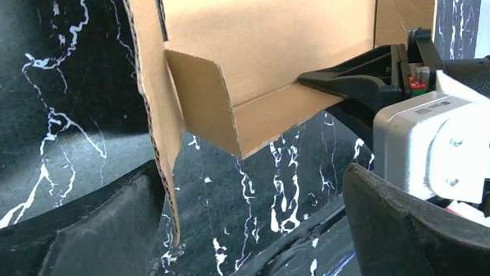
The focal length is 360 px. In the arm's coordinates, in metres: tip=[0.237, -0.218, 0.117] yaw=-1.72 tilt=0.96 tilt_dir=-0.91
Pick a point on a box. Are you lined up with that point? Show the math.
Box: pixel (258, 4)
Spot straight below the gripper: (139, 127)
Offset right in the image ~ 0.099 m
Offset up in the image ~ 0.079 m
Image right, in the arm's axes = (cos(yaw), sin(yaw)) = (cos(-1.72), sin(-1.72)) = (-0.149, -0.989)
Image up, in the arm's axes = (-sin(yaw), cos(yaw)) = (0.989, -0.149)
Move = offset right * image right + offset up * image up = 0.099 * (-0.149, -0.989) + 0.079 * (0.989, -0.149) = (0.063, -0.110) m
New position = tip + move = (0.237, -0.218) + (0.063, -0.110) = (0.300, -0.328) m
Length of the move = sqrt(0.063**2 + (-0.110)**2) = 0.127 m
Lined up (within 0.02 m)? 0.127 >= 0.02, so no
